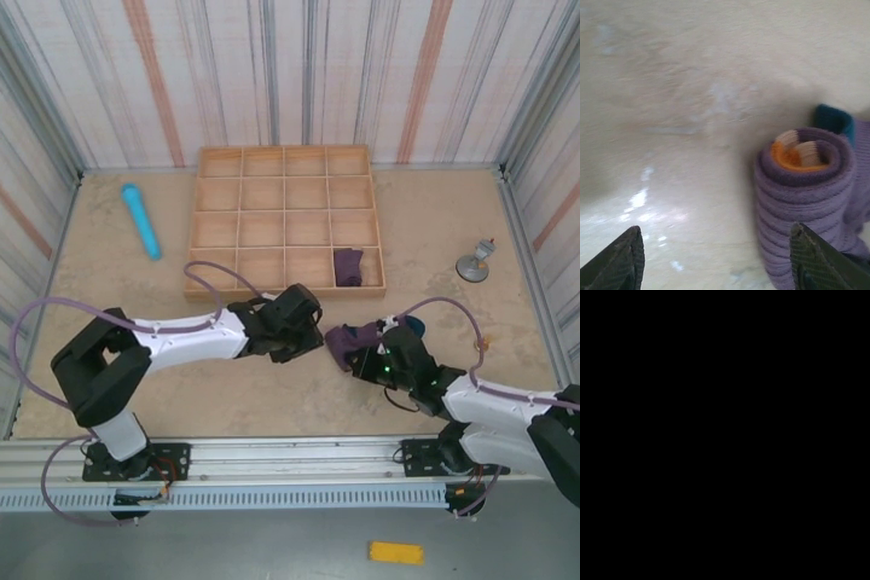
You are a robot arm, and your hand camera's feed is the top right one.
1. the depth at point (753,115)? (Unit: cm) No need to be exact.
Around 14 cm.
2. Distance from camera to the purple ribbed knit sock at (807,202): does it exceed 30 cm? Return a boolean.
false
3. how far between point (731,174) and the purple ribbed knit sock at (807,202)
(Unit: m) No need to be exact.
About 0.04 m, straight-line.
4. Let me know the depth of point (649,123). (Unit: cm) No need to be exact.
I'd say 12 cm.
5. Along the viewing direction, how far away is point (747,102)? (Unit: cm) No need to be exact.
Close to 14 cm.
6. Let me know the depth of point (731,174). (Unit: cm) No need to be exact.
I'd say 14 cm.
